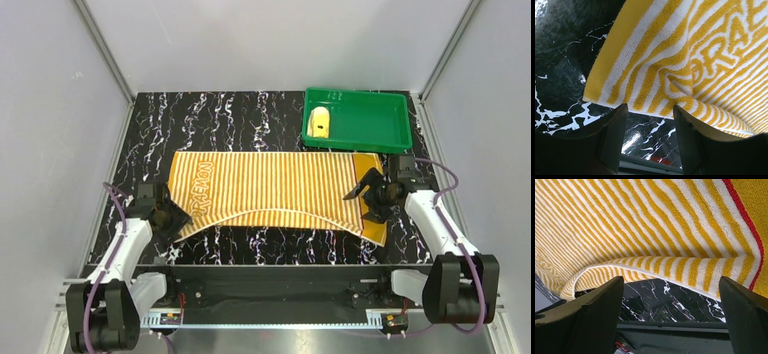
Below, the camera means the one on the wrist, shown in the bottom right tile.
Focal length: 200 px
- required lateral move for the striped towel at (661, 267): left
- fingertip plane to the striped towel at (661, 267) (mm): 52
